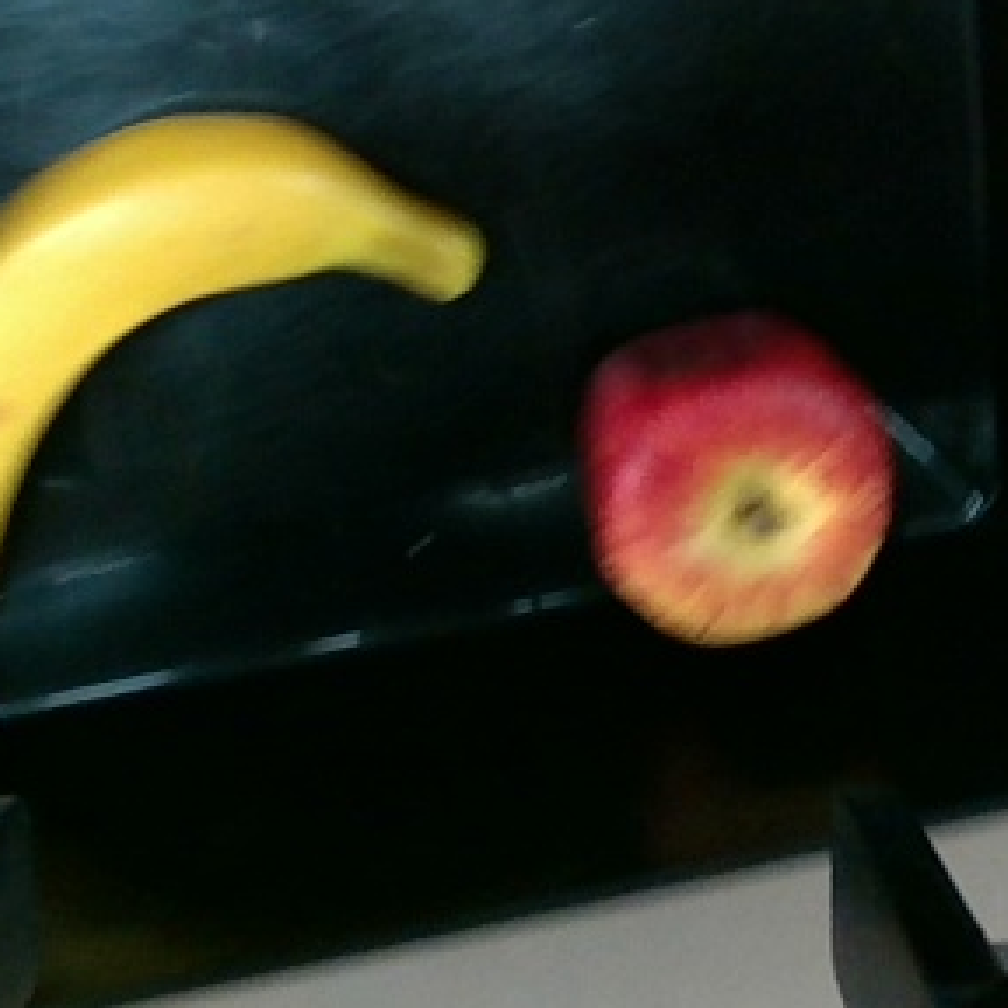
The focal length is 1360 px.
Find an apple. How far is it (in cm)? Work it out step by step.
Pixel: (736, 442)
Opposite edges: (698, 320), (776, 632)
Size in the image = √((776 - 698)² + (632 - 320)²) = 322 px
True size ≈ 7.2 cm
Depth = focal length × true size / size in the image = 1360 × 7.2 / 322 = 30.4 cm
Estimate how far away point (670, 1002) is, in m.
0.395
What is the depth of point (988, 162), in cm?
32.9
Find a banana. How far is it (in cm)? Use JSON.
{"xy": [183, 208], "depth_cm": 28.0}
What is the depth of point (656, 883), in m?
0.264
